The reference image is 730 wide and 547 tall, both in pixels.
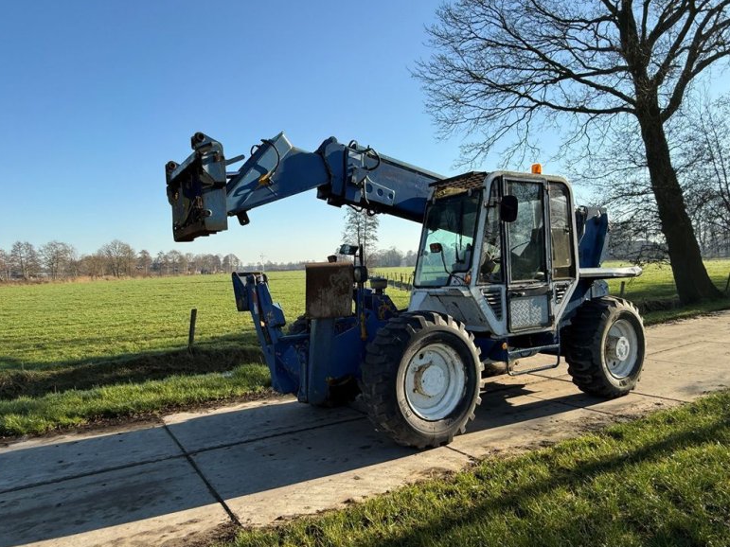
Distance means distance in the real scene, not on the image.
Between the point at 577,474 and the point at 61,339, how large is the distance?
18.3 metres

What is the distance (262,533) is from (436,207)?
4.17m

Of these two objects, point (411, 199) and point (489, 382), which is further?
point (489, 382)

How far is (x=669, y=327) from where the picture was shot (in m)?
12.7

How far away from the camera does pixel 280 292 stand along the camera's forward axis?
139 ft

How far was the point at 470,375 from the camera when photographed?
533cm

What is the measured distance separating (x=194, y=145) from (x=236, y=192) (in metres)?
0.57

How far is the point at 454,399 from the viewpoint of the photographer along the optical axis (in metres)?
5.29

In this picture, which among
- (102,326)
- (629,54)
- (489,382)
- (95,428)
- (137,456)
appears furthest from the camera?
(102,326)

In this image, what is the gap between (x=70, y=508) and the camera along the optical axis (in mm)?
4115

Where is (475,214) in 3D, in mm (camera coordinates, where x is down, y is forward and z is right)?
(-679, 5845, 1272)

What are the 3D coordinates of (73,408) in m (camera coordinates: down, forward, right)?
(1.78, 6.75, -3.84)

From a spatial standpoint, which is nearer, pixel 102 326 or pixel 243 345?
pixel 243 345

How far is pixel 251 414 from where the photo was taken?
21.8 ft

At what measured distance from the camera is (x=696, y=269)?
18.0m

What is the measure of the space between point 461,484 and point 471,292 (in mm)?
2176

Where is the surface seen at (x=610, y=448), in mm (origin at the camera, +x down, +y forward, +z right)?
(1586, 4605, 2227)

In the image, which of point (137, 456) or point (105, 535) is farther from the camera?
point (137, 456)

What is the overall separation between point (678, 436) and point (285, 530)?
3728 mm

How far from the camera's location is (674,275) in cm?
1847

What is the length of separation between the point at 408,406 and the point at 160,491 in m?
2.31

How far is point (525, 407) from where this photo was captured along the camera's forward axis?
21.2ft

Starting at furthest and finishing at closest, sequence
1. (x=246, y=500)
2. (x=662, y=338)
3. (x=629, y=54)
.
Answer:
(x=629, y=54), (x=662, y=338), (x=246, y=500)
